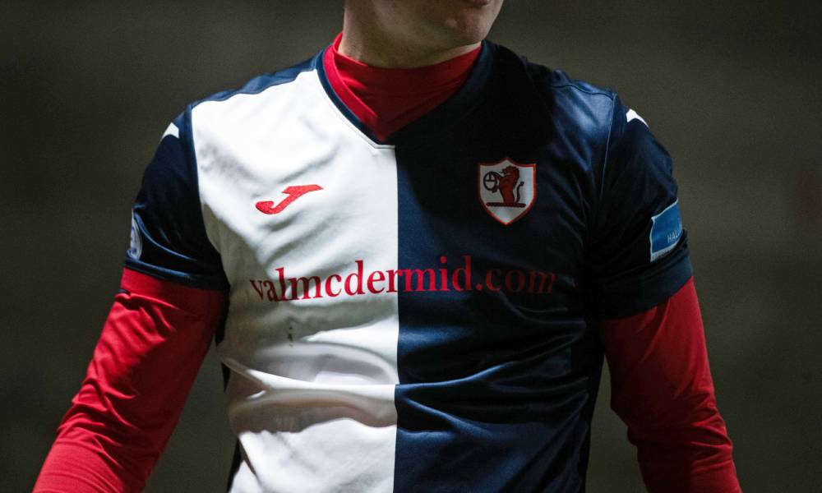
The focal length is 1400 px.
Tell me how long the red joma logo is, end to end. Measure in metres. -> 0.06
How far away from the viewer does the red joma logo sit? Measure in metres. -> 1.38
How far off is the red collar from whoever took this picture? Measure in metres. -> 1.40
